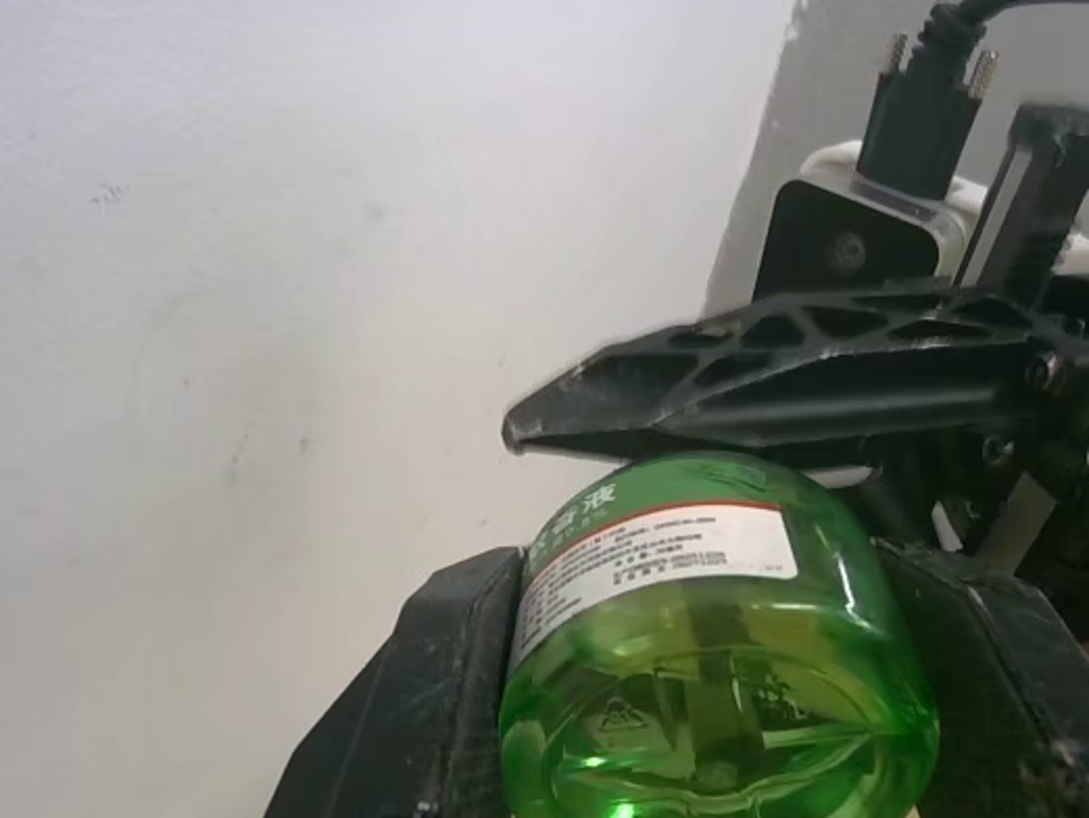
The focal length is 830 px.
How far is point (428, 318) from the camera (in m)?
0.398
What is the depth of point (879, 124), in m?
0.141
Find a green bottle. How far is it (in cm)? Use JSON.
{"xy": [722, 718], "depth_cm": 7.7}
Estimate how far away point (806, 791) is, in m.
0.083
